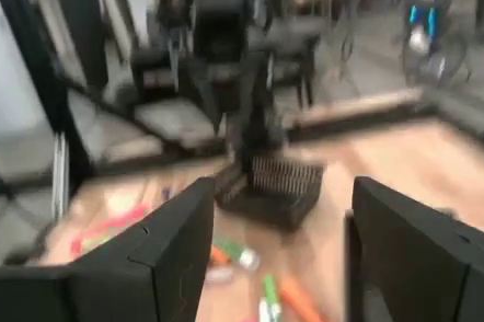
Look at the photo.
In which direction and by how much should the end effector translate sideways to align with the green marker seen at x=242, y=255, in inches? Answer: Left: 0.8 in
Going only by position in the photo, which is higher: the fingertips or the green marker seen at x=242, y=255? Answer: The fingertips
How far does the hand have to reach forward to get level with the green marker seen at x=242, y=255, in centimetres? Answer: Around 24.9 cm
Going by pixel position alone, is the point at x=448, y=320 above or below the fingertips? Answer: Below
